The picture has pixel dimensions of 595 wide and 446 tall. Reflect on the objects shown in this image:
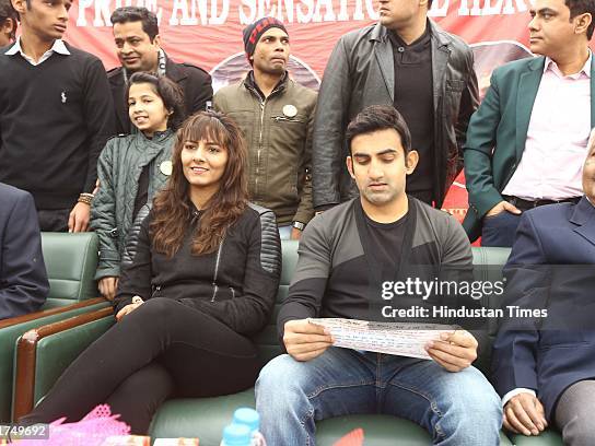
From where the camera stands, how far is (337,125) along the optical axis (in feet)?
8.60

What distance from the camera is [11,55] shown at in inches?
112

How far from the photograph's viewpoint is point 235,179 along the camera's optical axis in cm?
231

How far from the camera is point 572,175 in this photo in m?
2.41

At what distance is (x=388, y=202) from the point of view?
6.51ft

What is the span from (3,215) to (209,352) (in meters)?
0.97

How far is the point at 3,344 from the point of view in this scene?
6.33ft

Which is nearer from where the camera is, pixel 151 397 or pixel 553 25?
pixel 151 397

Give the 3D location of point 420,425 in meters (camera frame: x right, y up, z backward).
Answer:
(0.36, -0.59, -1.79)

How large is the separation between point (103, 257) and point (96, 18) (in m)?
2.05

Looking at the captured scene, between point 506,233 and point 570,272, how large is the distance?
0.59 m

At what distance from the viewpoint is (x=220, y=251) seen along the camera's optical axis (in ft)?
7.16

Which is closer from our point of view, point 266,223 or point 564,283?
point 564,283

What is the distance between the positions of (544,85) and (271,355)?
1.55 m

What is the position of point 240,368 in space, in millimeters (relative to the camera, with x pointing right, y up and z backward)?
(-190, -483, -2047)

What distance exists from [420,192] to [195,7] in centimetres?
206

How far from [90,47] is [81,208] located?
1.63 m

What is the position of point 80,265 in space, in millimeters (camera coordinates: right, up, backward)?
(-885, -172, -2532)

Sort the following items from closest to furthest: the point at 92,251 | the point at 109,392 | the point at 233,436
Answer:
the point at 233,436, the point at 109,392, the point at 92,251

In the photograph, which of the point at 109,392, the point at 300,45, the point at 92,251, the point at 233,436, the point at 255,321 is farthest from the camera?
the point at 300,45

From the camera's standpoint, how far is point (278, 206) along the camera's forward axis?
282 cm

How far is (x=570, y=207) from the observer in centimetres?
200

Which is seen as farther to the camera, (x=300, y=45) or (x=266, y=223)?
(x=300, y=45)
